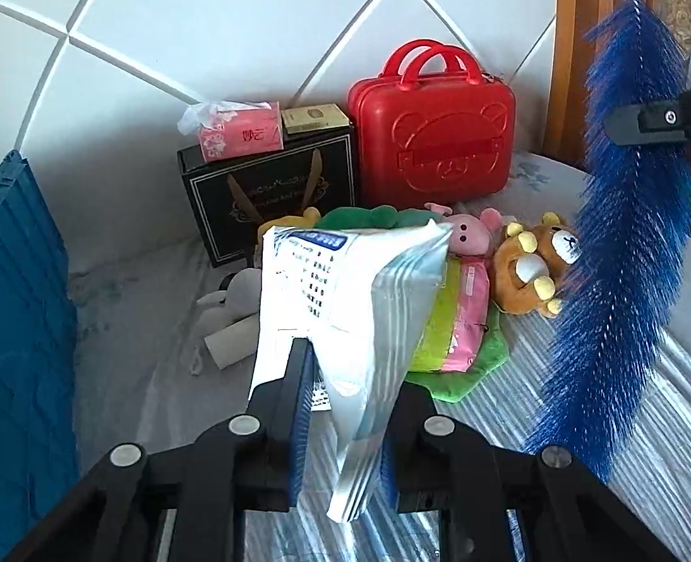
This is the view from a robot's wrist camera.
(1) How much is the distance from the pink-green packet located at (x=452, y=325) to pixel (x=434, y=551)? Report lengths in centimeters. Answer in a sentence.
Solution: The segment joining the pink-green packet located at (x=452, y=325) and pixel (x=434, y=551) has a length of 25.3 centimetres.
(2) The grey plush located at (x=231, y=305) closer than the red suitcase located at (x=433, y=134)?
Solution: yep
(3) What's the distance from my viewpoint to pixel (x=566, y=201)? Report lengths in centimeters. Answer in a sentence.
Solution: The z-distance from the camera to pixel (x=566, y=201) is 70.2 centimetres.
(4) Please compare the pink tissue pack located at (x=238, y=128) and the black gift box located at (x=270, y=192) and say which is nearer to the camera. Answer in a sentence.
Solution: Between the pink tissue pack located at (x=238, y=128) and the black gift box located at (x=270, y=192), the lens is nearest to the pink tissue pack.
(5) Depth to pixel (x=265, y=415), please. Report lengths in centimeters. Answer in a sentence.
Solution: The z-distance from the camera to pixel (x=265, y=415) is 8.5 centimetres.
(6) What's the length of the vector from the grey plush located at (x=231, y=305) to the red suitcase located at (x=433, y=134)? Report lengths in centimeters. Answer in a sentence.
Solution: The vector from the grey plush located at (x=231, y=305) to the red suitcase located at (x=433, y=134) has a length of 40.8 centimetres.
